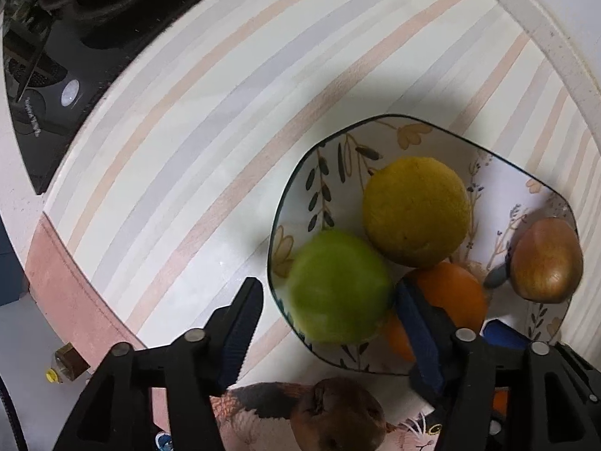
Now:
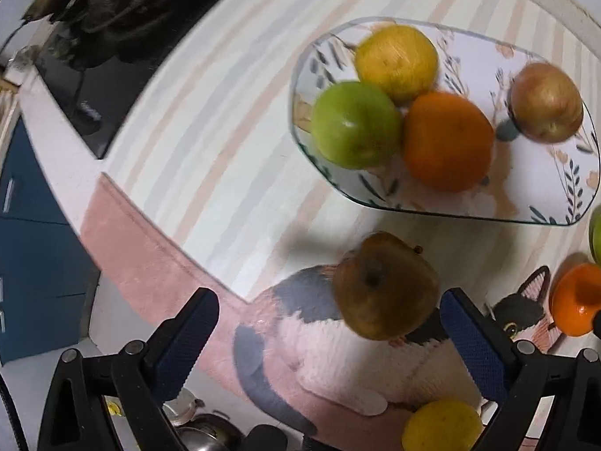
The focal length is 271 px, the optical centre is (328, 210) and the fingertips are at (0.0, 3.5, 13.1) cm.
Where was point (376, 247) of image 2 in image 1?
[339, 415]
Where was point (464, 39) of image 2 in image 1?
[498, 167]
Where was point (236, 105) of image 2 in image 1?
[198, 187]
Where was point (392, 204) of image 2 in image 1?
[362, 366]
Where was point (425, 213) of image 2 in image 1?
[392, 374]
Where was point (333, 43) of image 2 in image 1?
[342, 144]
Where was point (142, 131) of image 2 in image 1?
[85, 180]
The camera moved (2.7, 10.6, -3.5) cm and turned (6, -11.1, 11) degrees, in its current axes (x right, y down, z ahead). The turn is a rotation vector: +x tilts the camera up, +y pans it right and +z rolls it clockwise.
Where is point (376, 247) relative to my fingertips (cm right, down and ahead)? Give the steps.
Match in image 1: (339, 415)
Lens distortion: too large to triangulate
Estimated depth ≈ 13.7 cm
Right of the camera = (x - centre x) · depth / focal length = (376 - 328) · 13.7 / 271 = 2.4 cm
Down from the camera = (y - centre y) · depth / focal length = (247 - 210) · 13.7 / 271 = 1.9 cm
From the fingertips = (right, down, depth) - fingertips = (2.4, 1.9, 13.7) - (0.0, 3.5, 13.1) = (2.4, -1.6, 0.6) cm
Between the fingers? maybe
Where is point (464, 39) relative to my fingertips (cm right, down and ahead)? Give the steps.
Match in image 1: (498, 167)
Lens distortion: too large to triangulate
Estimated depth ≈ 17.6 cm
Right of the camera ≈ 11.7 cm
Down from the camera ≈ -14.6 cm
From the fingertips = (right, down, depth) - fingertips = (11.7, -14.6, 17.6) - (0.0, 3.5, 13.1) = (11.7, -18.1, 4.5) cm
Between the fingers? no
